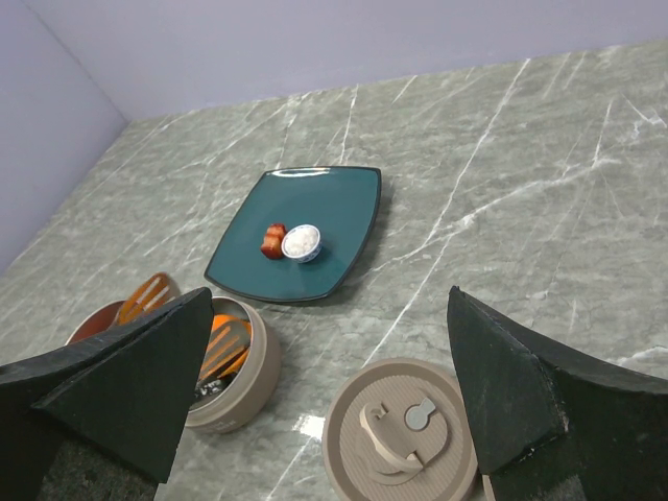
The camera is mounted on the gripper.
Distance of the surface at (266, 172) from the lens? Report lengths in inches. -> 21.1 inches
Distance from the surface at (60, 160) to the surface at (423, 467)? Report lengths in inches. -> 33.1 inches
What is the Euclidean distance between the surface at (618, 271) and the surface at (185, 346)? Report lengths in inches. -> 13.1 inches
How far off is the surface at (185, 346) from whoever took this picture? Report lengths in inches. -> 4.9 inches
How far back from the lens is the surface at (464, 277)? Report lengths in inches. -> 14.5 inches
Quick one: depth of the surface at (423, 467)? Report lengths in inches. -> 10.9 inches
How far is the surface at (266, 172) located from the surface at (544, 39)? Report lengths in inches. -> 15.2 inches
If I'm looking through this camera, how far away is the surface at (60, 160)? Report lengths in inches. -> 30.6 inches
